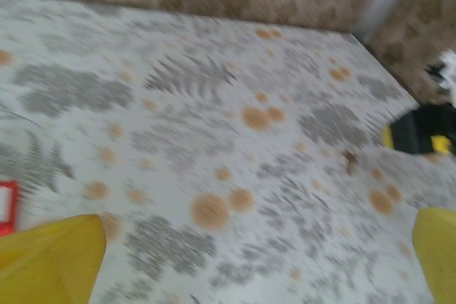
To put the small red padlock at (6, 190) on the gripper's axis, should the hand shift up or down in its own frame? down
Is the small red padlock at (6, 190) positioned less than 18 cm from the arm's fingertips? no
